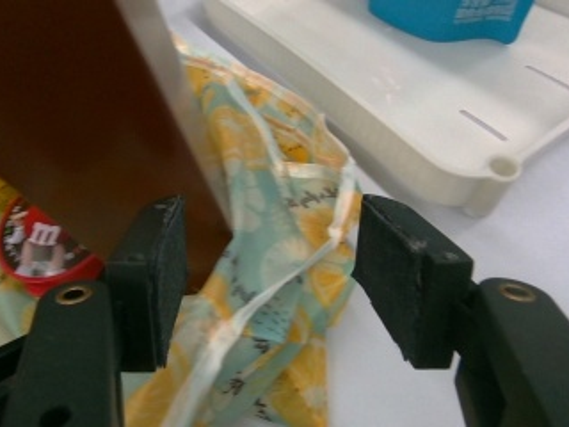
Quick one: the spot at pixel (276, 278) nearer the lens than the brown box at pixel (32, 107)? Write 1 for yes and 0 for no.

0

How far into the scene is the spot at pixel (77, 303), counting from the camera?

The spot at pixel (77, 303) sits about 6.2 cm away.

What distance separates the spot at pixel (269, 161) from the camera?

Somewhere near 19.8 cm.

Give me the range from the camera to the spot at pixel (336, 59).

Close to 31.2 cm.

